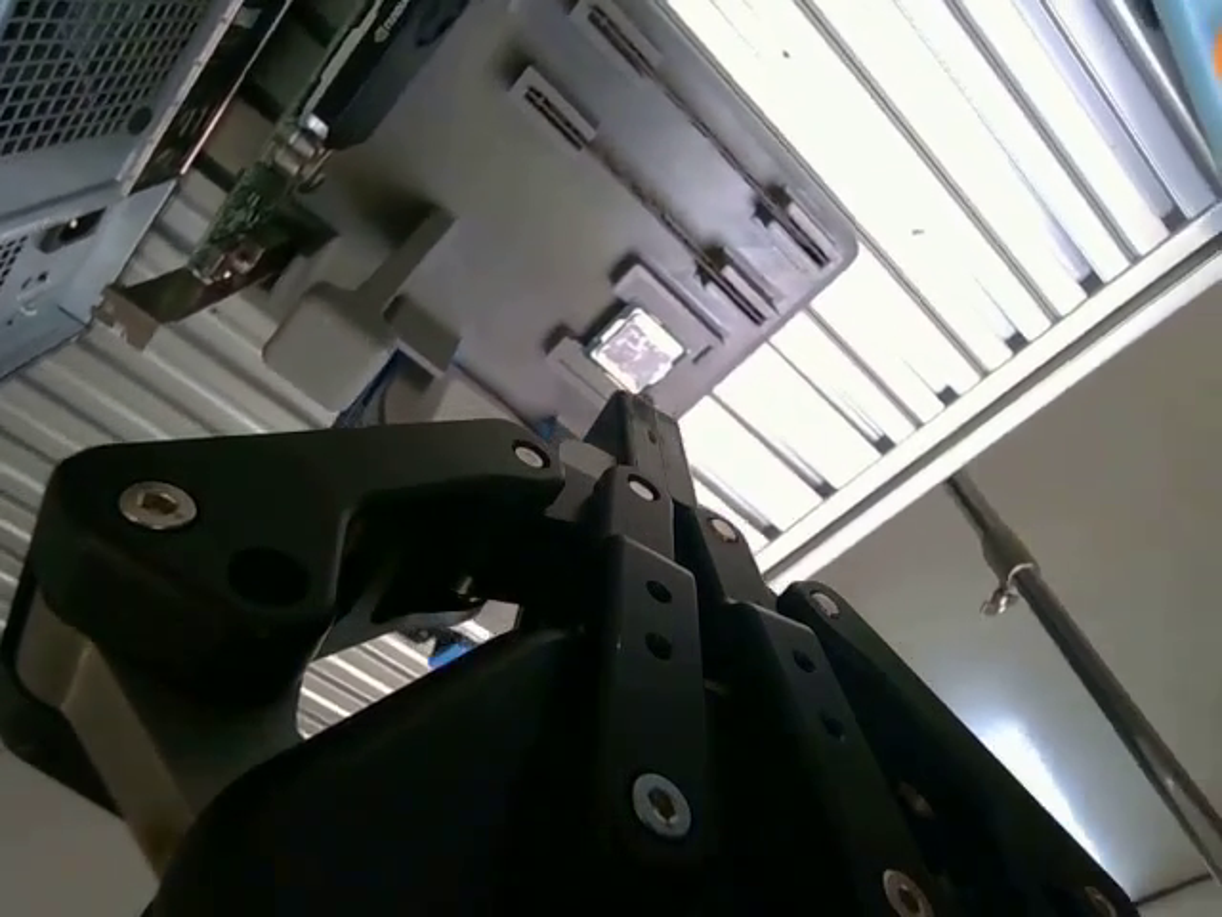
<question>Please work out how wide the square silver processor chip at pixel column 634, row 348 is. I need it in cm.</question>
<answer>3.6cm</answer>
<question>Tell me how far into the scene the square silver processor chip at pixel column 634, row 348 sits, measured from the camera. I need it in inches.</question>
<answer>13.8in</answer>
